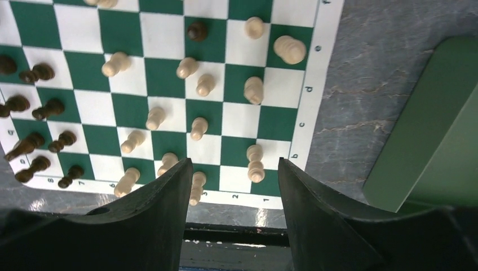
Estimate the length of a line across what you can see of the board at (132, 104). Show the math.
Real size ~ 29.1 cm
Edges: (30, 104), (319, 104)
Size in pixels = 319 - 30 = 289 px
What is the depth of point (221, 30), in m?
0.209
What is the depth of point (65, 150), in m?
0.269
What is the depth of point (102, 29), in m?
0.211
